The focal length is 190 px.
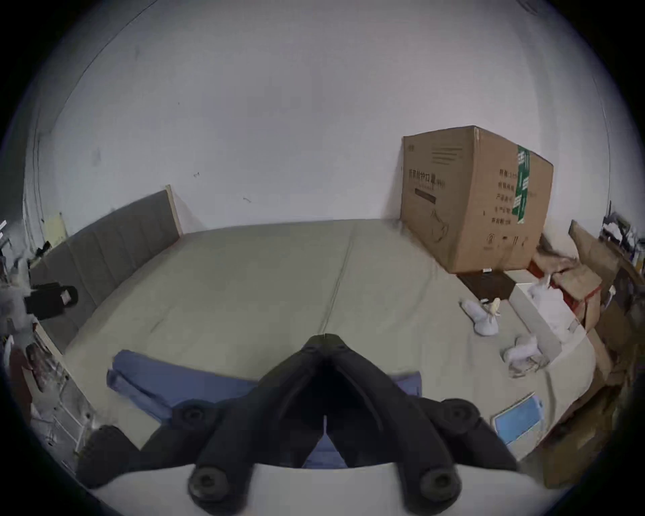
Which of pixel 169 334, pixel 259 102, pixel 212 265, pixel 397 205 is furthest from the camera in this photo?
pixel 397 205

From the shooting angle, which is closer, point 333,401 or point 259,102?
point 333,401

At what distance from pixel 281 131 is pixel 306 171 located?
274mm

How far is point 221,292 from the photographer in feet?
1.807

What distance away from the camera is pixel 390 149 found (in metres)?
0.912

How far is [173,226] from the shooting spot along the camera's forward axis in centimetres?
105.9

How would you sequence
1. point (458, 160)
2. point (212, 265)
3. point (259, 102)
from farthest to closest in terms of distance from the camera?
1. point (259, 102)
2. point (212, 265)
3. point (458, 160)

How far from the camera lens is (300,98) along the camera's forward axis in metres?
0.781

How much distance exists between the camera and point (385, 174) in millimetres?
987

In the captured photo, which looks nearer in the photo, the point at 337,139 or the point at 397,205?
the point at 337,139

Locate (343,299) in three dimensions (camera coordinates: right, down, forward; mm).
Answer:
(58, 110, 505)

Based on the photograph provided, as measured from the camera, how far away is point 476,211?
0.463 m

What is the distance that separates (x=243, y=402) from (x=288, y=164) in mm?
1096

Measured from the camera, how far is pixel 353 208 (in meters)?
1.095

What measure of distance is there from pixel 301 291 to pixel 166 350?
1.361 ft

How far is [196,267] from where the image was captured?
0.700 m

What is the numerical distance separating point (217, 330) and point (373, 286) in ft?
1.468

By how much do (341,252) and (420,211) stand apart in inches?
17.29

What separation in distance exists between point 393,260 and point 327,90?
930mm

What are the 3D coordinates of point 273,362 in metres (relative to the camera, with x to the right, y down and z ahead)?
(-0.100, 0.213, 0.343)

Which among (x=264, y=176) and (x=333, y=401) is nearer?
(x=333, y=401)

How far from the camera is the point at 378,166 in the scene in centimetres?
96.6

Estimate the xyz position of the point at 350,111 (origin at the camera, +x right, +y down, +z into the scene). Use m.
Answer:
(0.150, -0.785, 0.815)
